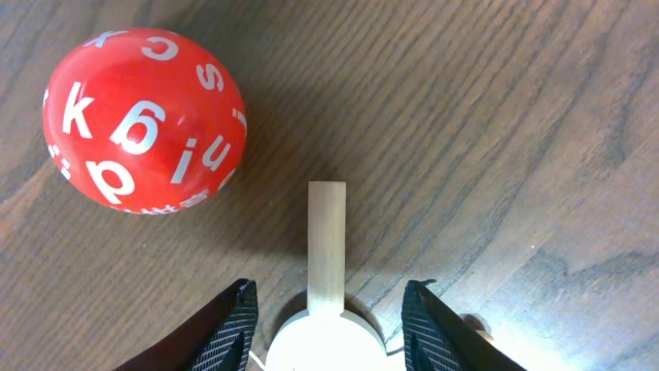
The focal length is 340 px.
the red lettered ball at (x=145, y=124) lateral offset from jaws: 5.0 cm left
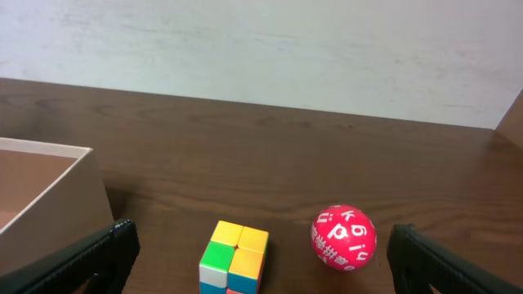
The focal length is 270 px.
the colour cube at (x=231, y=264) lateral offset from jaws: 2.2 cm left
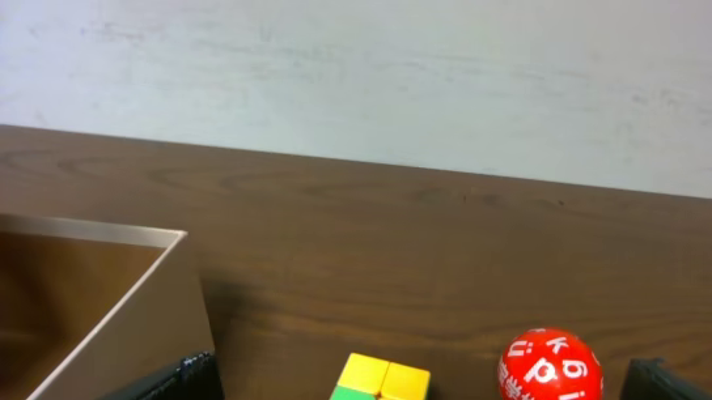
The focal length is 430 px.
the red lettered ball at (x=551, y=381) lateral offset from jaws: 7.7 cm right
